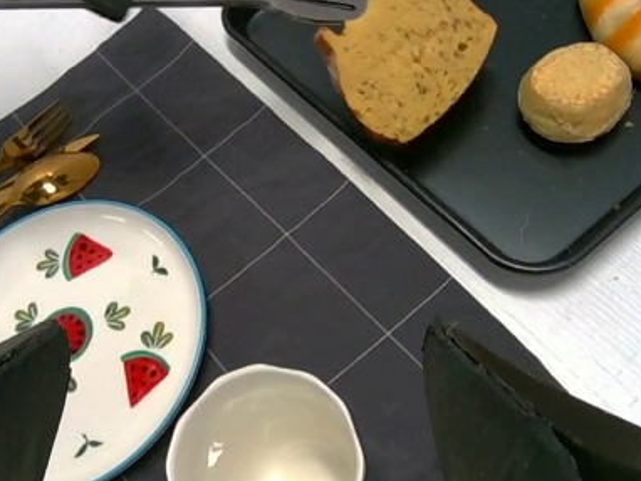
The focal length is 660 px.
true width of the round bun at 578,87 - 2.5 in.
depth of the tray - 16.1 in.
